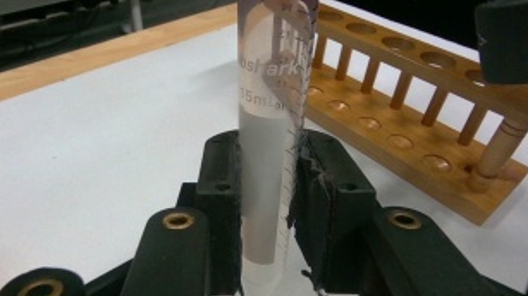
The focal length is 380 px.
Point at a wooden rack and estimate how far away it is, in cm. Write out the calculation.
Location: (465, 171)
Edges: (402, 177), (449, 53)
Apparent size = √((449 − 402)² + (177 − 53)²) = 133 px
Real size ≈ 9.1 cm
Distance = focal length × real size / apparent size = 380 × 9.1 / 133 = 26.0 cm
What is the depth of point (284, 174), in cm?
8.8
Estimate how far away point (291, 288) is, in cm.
21.0
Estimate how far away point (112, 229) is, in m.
0.239
